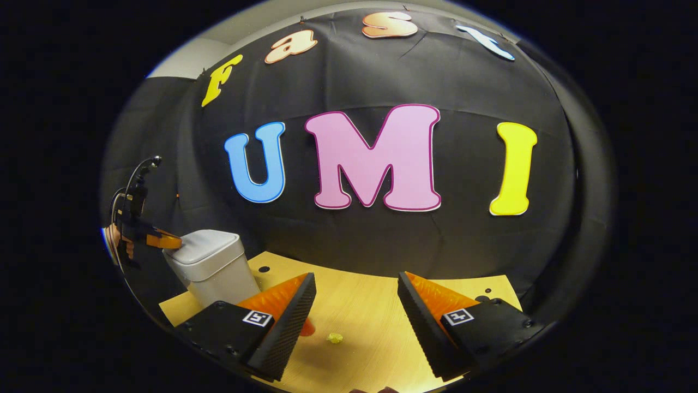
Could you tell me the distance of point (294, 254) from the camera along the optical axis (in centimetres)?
64.6

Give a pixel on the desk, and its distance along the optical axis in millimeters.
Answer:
(371,305), 424 millimeters

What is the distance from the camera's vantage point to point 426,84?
0.305m

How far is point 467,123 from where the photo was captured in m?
0.305

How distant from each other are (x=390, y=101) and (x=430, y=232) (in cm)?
39.1

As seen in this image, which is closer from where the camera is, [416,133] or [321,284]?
[416,133]

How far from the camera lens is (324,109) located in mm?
403

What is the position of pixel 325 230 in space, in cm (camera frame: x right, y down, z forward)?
(-7.7, 10.3, 53.5)

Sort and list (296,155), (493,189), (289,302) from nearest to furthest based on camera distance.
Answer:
(289,302)
(493,189)
(296,155)

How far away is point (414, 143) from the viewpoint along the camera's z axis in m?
0.361

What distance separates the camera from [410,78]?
1.020ft

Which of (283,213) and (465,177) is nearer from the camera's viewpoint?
(465,177)

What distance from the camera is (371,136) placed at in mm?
387

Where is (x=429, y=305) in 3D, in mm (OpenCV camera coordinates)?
(49, 73, 81)

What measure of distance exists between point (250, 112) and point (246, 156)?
0.189 metres

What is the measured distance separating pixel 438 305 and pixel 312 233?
51.7cm

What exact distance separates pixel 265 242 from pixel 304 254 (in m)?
0.192

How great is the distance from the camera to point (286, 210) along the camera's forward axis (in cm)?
56.0
